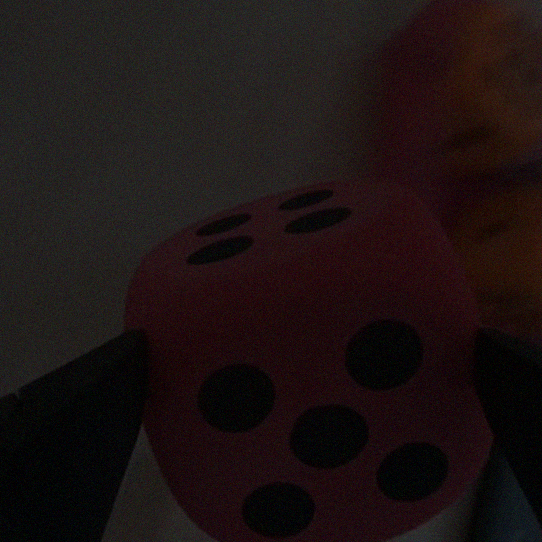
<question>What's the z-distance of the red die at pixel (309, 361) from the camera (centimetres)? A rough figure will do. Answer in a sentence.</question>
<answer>Measured from the camera, the red die at pixel (309, 361) is 10 centimeters away.</answer>
